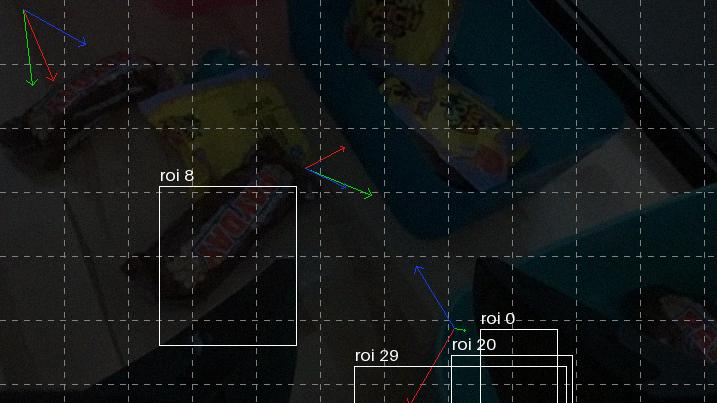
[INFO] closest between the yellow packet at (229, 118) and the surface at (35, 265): The surface at (35, 265)
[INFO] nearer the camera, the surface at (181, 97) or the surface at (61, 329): The surface at (61, 329)
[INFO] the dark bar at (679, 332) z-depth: 26.3 cm
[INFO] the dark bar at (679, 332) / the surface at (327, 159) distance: 20.7 cm
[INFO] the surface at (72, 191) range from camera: 26.5 cm
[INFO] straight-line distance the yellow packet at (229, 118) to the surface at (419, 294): 14.2 cm
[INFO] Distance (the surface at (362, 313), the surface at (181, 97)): 15.4 cm
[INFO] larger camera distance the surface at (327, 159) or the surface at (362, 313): The surface at (327, 159)
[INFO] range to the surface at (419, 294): 27.4 cm
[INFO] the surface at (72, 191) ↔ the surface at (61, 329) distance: 7.3 cm
